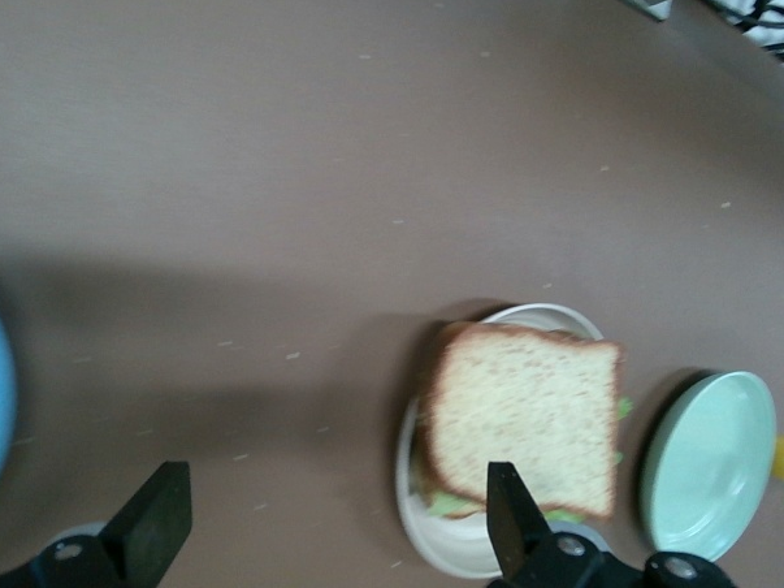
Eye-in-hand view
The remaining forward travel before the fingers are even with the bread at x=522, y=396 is 158mm.
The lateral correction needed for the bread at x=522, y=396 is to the right.
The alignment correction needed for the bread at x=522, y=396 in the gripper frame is 106mm right and 25mm down.
